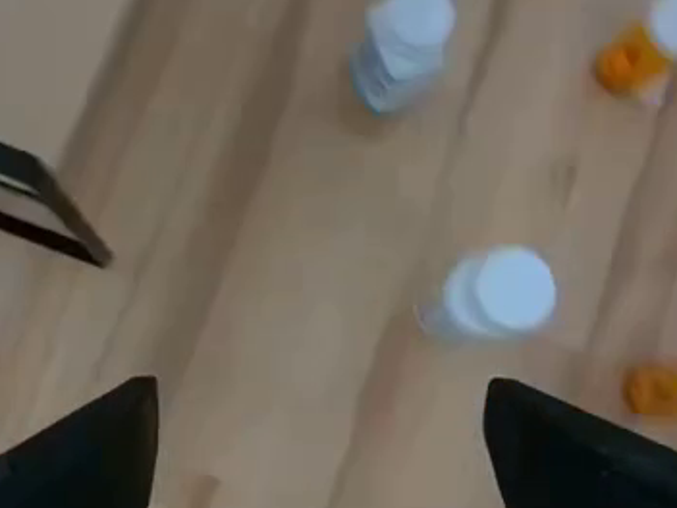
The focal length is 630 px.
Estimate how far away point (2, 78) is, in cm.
25.1
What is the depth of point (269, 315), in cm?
40.4
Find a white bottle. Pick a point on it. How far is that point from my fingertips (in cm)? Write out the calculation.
Where the fingertips would meet: pixel (334, 413), depth ≈ 11.0 cm
White bottle: pixel (411, 18), depth ≈ 34.6 cm
Forward = object depth − fingertip depth = 34.6 − 11.0 = 23.6 cm
Right of the fingertips ≈ 6.5 cm
Down from the fingertips ≈ -17.8 cm
Straight-line distance = √(forward² + right² + down²) = √(23.6² + 6.5² + (-17.8)²) = 30.3 cm
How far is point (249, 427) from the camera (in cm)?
39.6
